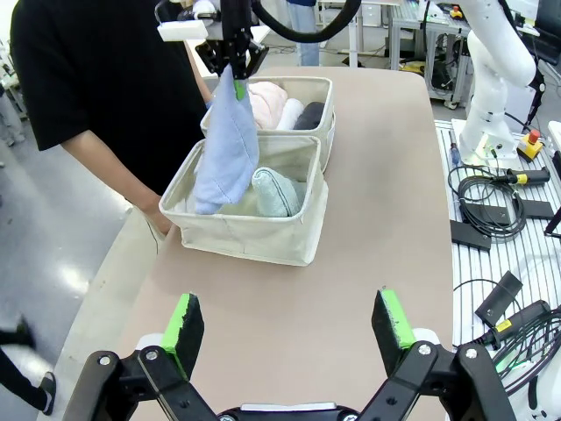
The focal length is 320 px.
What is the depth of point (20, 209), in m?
2.308
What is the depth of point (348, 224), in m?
0.628
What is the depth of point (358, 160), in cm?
74.0
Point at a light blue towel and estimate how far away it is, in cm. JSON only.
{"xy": [230, 155], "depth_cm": 50.6}
